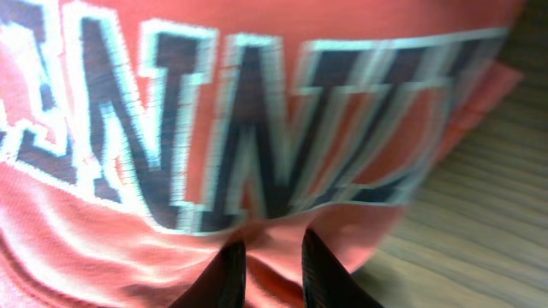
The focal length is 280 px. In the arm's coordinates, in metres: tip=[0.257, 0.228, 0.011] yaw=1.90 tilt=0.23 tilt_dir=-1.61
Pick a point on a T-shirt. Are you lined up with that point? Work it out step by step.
T-shirt: pixel (217, 122)
Going straight down, the gripper lands at: (279, 229)
Error right in the image ≈ -0.020 m
Error up in the image ≈ 0.043 m
Image right, in the arm's axes = (cos(yaw), sin(yaw)) = (cos(1.90), sin(1.90)) = (-0.323, 0.946)
Image up, in the arm's axes = (-sin(yaw), cos(yaw)) = (-0.946, -0.323)
Move = error right * image right + error up * image up = -0.020 * (-0.323, 0.946) + 0.043 * (-0.946, -0.323) = (-0.034, -0.033) m
New position = tip + move = (0.257, 0.228) + (-0.034, -0.033) = (0.223, 0.195) m
Length of the move = sqrt((-0.034)^2 + (-0.033)^2) = 0.047 m
Lined up (within 0.02 m)? 0.047 >= 0.02, so no
